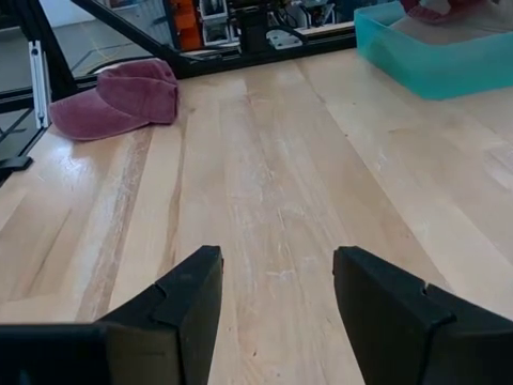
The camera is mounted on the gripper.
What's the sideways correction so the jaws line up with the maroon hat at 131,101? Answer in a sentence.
Lining my fingers up with the maroon hat at 131,101 takes a sideways move of 171 mm to the left.
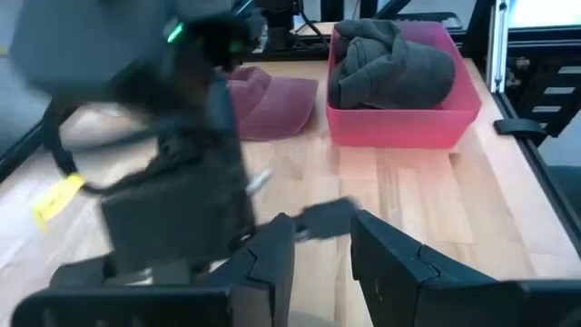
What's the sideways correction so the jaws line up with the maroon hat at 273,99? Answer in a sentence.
Lining my fingers up with the maroon hat at 273,99 takes a sideways move of 40 mm to the left.
